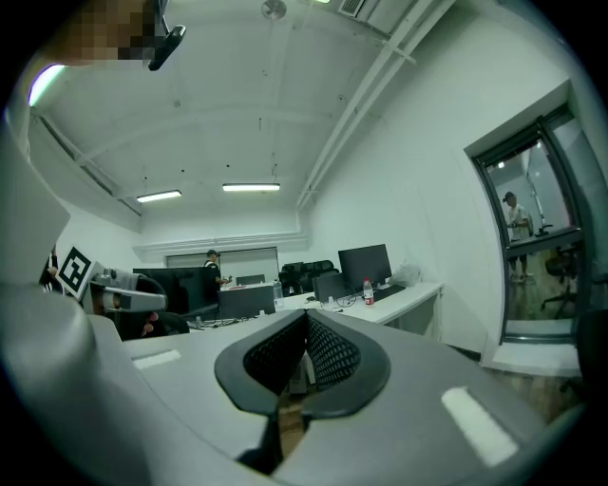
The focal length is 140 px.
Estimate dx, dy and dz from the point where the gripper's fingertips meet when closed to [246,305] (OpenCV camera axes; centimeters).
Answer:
(-47.4, 48.1, 95.1)

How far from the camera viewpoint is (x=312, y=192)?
3.261 metres

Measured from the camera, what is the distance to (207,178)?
288.5 cm

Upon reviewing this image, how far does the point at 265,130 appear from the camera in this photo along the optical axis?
2104mm

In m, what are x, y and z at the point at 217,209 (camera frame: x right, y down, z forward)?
(-2.582, -0.885, 3.745)

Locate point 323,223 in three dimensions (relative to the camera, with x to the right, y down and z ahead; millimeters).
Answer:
(433, -393, 3450)

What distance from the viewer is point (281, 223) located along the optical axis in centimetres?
418.0

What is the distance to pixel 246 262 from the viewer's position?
4059mm

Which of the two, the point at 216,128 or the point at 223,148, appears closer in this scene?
the point at 216,128

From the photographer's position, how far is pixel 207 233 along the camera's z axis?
3572 millimetres

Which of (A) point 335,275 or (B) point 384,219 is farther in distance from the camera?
(B) point 384,219

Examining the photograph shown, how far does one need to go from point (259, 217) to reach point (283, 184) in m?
1.181

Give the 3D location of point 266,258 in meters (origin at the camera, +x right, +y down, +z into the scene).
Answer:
(-1.185, 0.577, 4.221)

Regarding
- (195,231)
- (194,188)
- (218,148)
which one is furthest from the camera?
(195,231)

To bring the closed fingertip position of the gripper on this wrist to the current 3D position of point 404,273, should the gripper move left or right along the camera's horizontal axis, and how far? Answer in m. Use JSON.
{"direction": "right", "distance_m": 0.946}

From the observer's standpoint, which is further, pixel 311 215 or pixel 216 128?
pixel 311 215

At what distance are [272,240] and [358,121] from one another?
347.2cm

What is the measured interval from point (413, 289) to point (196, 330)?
177.3cm

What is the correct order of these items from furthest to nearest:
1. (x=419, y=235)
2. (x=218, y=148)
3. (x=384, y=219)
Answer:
(x=218, y=148), (x=384, y=219), (x=419, y=235)

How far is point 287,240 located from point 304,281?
1.934 m

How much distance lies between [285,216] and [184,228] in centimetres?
301.4

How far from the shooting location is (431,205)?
107.1 centimetres

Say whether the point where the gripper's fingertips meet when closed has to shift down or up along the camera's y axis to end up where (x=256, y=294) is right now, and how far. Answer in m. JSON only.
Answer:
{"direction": "down", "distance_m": 0.399}

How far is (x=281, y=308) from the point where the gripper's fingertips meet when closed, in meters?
1.347

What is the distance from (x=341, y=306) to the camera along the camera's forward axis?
108.7 cm

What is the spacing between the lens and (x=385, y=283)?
1430 mm

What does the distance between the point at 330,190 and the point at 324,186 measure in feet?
1.063
